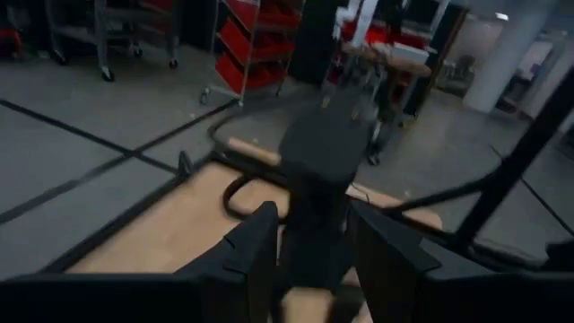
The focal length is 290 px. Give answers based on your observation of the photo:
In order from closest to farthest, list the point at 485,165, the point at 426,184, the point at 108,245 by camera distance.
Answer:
the point at 108,245 < the point at 426,184 < the point at 485,165

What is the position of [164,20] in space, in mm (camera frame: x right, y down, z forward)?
(-1499, -1733, 3463)

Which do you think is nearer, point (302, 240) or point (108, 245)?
point (302, 240)

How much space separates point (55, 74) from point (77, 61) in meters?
0.508

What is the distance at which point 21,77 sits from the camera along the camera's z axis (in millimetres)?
2598

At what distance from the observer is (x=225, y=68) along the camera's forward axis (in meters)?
2.925

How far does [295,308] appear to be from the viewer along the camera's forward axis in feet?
1.723

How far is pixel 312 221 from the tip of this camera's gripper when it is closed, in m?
0.154

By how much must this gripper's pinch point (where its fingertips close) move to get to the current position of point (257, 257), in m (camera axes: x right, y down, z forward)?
(-0.017, 0.003, -0.041)

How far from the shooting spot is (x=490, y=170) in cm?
347.6

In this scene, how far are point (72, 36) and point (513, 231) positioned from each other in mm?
4576

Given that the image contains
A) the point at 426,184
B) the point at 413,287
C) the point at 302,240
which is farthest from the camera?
the point at 426,184

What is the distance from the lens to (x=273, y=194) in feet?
2.671

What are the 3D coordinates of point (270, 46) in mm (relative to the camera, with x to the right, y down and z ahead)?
(-200, -1262, 3097)

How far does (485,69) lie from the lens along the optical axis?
16.384 feet

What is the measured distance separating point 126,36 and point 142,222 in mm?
3454

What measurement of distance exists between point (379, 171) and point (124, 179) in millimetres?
2089

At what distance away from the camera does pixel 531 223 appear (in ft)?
8.706

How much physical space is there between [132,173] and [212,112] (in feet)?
4.170

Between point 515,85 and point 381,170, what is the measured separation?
161.11 inches

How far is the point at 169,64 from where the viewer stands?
12.756ft

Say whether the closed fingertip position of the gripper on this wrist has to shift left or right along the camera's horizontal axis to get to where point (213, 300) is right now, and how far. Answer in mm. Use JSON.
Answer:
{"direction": "left", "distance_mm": 20}

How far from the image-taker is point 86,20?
3.007m

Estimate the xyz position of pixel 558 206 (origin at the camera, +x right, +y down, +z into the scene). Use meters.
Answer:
(2.933, 0.464, 3.125)

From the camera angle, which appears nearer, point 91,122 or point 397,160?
point 91,122

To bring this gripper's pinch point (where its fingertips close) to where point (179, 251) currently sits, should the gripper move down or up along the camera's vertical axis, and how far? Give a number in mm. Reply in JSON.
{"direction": "down", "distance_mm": 152}

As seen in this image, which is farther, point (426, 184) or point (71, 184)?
point (426, 184)
